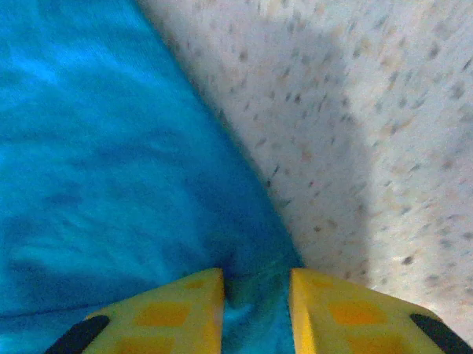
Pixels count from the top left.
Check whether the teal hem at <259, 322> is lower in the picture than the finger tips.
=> Yes.
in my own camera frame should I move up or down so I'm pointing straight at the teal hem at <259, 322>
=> Down.
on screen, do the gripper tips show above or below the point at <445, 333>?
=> Above.
